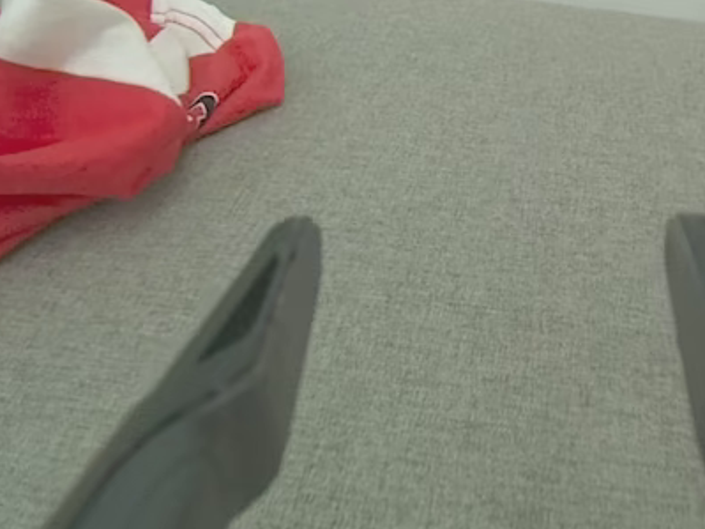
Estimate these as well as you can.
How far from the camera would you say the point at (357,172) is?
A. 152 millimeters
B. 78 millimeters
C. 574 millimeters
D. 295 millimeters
D.

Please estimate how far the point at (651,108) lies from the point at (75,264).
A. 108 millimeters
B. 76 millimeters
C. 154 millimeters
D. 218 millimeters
D.

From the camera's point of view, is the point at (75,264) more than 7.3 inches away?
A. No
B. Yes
B.

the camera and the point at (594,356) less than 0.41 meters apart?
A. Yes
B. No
A.

